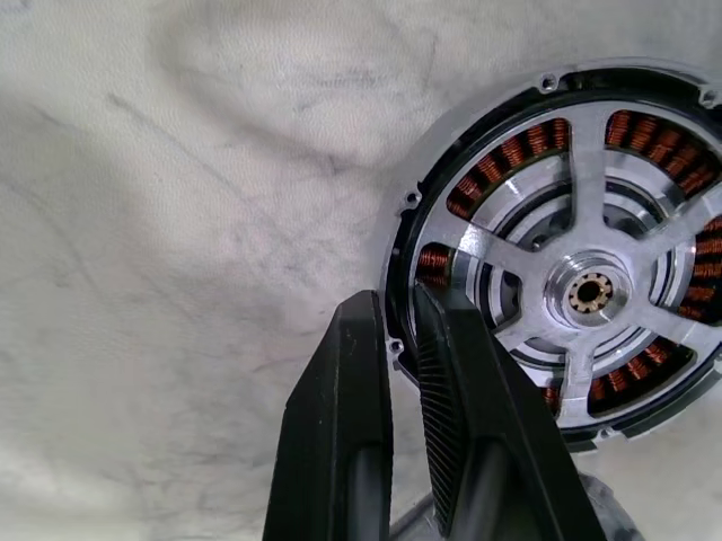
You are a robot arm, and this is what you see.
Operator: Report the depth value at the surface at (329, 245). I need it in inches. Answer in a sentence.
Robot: The depth of the surface at (329, 245) is 5.4 inches.
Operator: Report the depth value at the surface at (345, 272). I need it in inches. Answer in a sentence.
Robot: The depth of the surface at (345, 272) is 5.5 inches.
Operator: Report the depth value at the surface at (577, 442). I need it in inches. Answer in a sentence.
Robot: The depth of the surface at (577, 442) is 5.2 inches.
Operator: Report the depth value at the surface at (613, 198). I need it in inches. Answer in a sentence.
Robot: The depth of the surface at (613, 198) is 4.6 inches.
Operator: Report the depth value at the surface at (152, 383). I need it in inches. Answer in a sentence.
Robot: The depth of the surface at (152, 383) is 5.6 inches.
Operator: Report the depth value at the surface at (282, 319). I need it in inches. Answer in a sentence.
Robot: The depth of the surface at (282, 319) is 5.6 inches.
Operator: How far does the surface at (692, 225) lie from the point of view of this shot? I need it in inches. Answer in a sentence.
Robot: The camera sees the surface at (692, 225) at a depth of 4.5 inches.
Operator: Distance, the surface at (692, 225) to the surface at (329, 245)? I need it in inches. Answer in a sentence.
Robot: The surface at (692, 225) and the surface at (329, 245) sit about 3.9 inches from each other.
